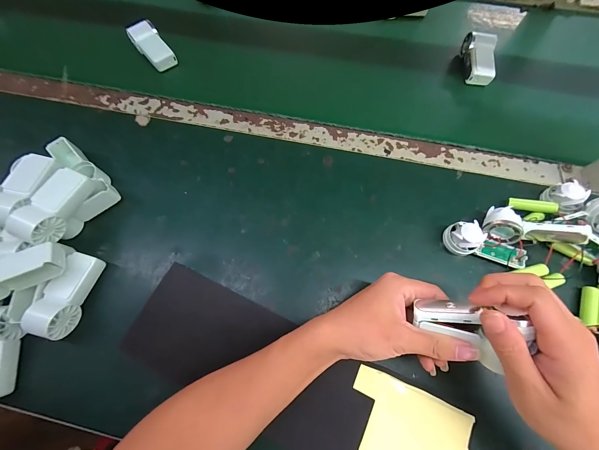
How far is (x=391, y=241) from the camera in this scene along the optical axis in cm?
34.2

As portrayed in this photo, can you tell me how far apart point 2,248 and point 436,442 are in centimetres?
52.5

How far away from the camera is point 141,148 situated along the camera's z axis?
0.403 metres

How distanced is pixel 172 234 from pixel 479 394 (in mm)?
400

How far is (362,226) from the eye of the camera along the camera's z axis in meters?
0.351

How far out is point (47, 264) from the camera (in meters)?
0.272

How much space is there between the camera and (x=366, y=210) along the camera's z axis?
0.359 metres

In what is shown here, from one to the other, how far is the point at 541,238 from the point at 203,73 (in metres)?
0.619

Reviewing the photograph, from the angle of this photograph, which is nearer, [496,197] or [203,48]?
[496,197]

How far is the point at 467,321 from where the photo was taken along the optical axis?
226mm

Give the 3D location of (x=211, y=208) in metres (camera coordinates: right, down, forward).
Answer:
(-0.122, -0.022, 0.365)

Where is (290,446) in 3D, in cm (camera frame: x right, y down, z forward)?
(-0.9, 21.7, 26.0)

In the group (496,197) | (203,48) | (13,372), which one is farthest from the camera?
(203,48)

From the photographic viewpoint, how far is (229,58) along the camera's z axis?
20.39 inches

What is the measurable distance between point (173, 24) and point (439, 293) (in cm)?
69.8

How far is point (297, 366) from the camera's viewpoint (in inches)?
9.29

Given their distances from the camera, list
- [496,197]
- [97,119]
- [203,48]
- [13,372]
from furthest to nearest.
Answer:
[203,48]
[97,119]
[496,197]
[13,372]

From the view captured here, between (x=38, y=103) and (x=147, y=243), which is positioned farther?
(x=38, y=103)

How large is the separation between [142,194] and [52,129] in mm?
225

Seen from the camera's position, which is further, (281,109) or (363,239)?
(281,109)

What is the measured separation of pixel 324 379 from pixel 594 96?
61.1 cm

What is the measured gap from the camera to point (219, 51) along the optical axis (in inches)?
20.21

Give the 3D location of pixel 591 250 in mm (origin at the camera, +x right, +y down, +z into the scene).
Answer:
(346, 31, 313)
